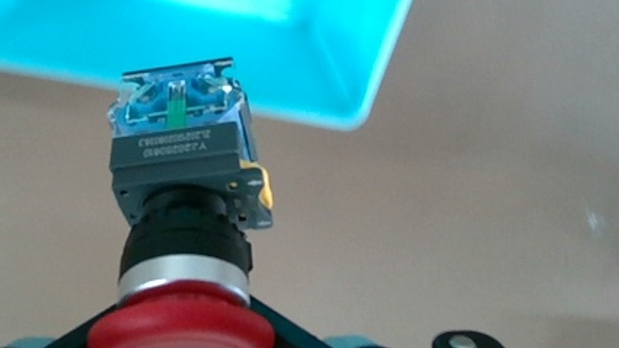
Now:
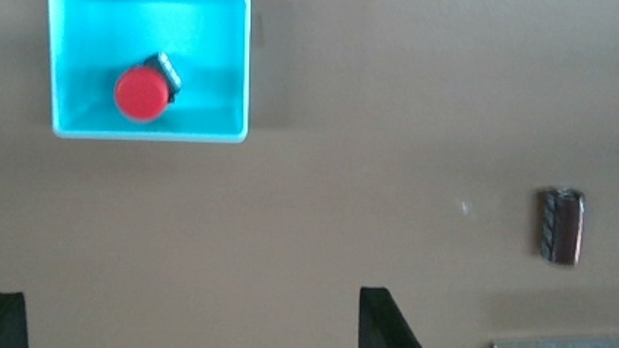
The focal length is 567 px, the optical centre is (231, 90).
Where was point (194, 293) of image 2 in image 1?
hidden
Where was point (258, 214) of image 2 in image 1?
[297, 192]
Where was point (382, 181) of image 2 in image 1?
[498, 173]
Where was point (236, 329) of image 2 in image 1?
hidden
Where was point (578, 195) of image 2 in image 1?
out of view
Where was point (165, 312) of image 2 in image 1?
hidden
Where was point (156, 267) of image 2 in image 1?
[120, 241]
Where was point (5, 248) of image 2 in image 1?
out of view
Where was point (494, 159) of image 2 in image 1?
out of view
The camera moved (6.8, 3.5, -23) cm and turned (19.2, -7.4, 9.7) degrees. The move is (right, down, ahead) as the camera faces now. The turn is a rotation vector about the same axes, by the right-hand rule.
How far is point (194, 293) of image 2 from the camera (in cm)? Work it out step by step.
Same point in image 1: hidden, so can't triangulate
Estimated depth ≈ 51.4 cm
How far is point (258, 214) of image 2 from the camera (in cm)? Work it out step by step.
Same point in image 1: (297, 192)
Lens distortion: small
Without the rotation = (297, 192) rotated by (-19.2, 7.4, -9.7) degrees = (423, 393)
Shift in y = 393 - 214 = 179 px
Pixels from centre = 393 - 90 = 303 px
Depth = (focal length · move down - pixels from centre · move ahead) / shift = (567 · 3.5 - 303 · (-23)) / 179 = (1984.5 - (-6969)) / 179 = 8953.5 / 179 = 50.0 cm
